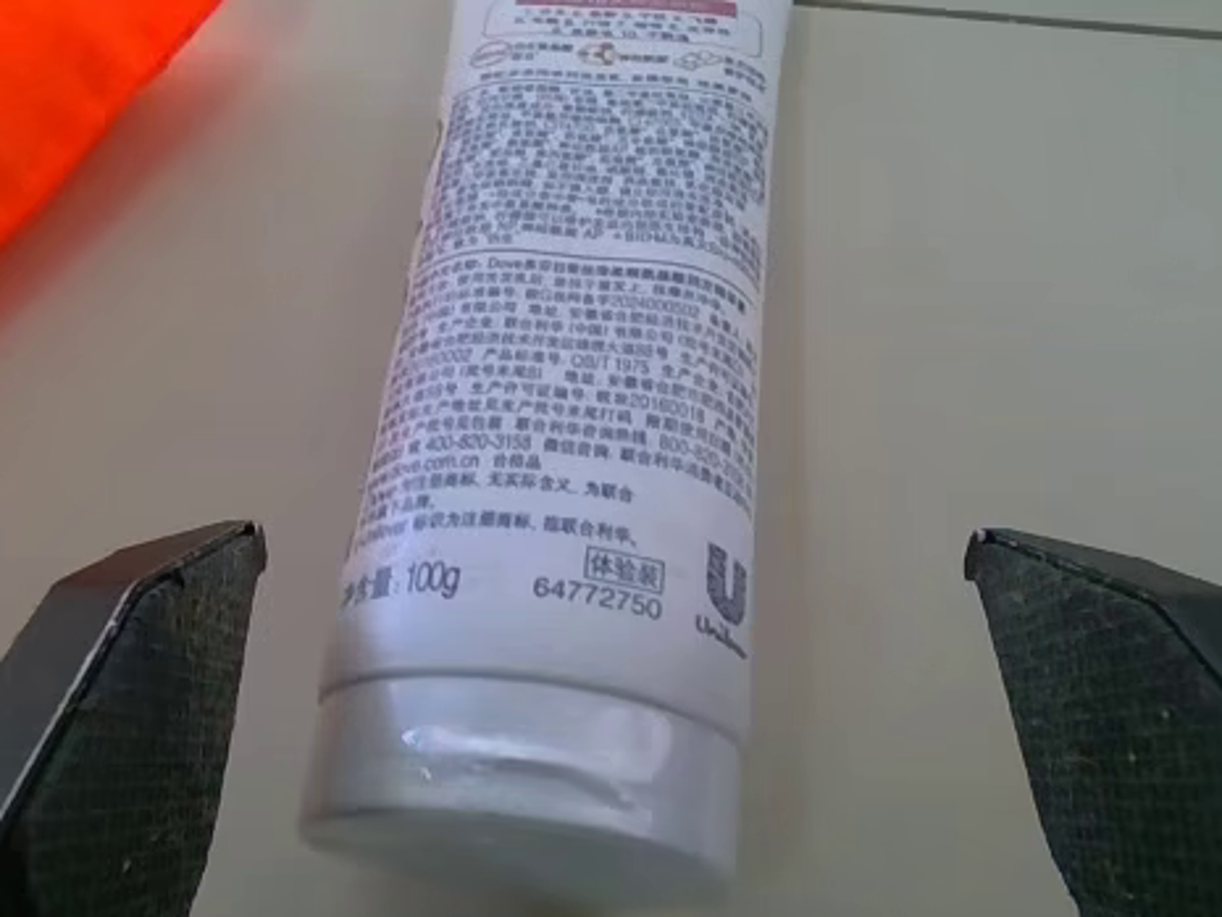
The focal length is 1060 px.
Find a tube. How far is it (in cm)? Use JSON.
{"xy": [540, 671], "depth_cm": 9.6}
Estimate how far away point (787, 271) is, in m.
0.156
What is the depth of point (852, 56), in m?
0.177
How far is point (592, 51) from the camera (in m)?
0.160
